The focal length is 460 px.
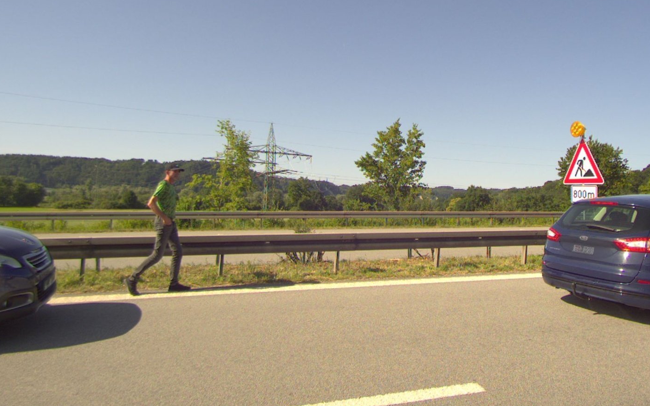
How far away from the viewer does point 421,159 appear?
29.1 m

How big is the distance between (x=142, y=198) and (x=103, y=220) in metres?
17.5

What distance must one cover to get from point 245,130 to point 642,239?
2231 cm

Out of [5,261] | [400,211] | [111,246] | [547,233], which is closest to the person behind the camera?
[5,261]

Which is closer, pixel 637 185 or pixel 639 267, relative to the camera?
pixel 639 267

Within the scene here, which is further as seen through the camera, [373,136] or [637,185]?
[637,185]

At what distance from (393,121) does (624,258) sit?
2539 centimetres

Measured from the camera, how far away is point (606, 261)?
5.10 metres

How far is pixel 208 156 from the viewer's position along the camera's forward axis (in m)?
24.6

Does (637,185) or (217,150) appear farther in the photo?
(637,185)

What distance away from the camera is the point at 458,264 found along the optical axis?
27.9ft

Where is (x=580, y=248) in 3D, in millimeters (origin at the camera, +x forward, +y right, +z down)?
(5627, 3271, 569)

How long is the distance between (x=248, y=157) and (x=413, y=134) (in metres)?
10.5

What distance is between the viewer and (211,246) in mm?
7332

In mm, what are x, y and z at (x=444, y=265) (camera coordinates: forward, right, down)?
(8261, 2195, 1105)

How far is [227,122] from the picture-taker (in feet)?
83.2

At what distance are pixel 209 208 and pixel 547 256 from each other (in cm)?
2130

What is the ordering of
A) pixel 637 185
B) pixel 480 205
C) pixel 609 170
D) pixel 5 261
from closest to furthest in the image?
pixel 5 261, pixel 480 205, pixel 609 170, pixel 637 185

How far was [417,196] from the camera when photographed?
87.2ft

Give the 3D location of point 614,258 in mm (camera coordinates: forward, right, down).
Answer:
(4985, 3303, 618)

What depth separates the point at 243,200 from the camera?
26500 millimetres

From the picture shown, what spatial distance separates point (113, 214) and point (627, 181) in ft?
124

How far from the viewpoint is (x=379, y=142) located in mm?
28994
